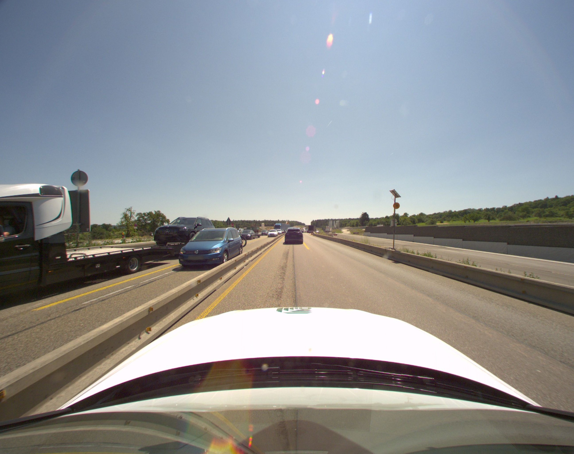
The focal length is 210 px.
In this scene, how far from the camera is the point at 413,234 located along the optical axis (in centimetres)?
6840

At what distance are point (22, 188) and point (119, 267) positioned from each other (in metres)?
3.18

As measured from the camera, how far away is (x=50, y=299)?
492cm

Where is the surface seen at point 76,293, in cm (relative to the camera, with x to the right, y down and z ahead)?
(-538, 167, 538)

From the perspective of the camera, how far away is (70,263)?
5570 millimetres

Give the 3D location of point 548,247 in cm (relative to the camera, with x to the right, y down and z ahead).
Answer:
(3785, 319, 3160)

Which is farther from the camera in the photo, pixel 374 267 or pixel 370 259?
pixel 370 259

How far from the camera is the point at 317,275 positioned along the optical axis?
6873 millimetres

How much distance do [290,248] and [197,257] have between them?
8.20m

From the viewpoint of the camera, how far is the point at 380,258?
11.0m

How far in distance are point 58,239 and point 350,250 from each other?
14.4 m

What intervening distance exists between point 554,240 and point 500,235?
8.28 metres

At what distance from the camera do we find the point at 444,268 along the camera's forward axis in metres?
7.25

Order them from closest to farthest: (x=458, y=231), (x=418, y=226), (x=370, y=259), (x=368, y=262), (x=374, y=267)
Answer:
(x=374, y=267), (x=368, y=262), (x=370, y=259), (x=458, y=231), (x=418, y=226)

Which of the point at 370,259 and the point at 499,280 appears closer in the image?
the point at 499,280

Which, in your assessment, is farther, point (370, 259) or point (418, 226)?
point (418, 226)

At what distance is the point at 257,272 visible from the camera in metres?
7.44

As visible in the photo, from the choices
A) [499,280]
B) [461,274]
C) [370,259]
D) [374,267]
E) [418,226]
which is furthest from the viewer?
[418,226]

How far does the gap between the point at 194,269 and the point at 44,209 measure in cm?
448

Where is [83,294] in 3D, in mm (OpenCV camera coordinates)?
(-5118, 1674, 5296)

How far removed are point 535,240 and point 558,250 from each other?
11.6 feet

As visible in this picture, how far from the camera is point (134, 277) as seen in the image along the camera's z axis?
23.6 feet

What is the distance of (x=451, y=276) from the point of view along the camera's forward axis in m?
6.84
